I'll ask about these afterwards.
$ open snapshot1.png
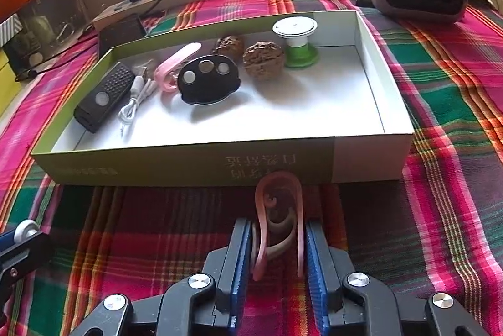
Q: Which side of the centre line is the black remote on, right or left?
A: left
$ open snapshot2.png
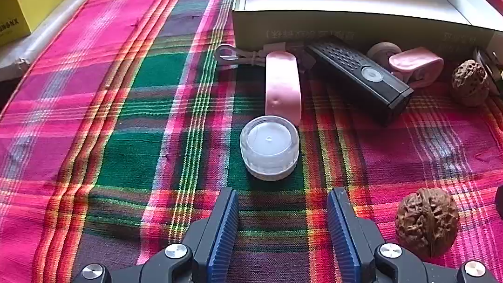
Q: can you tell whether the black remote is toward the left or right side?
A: right
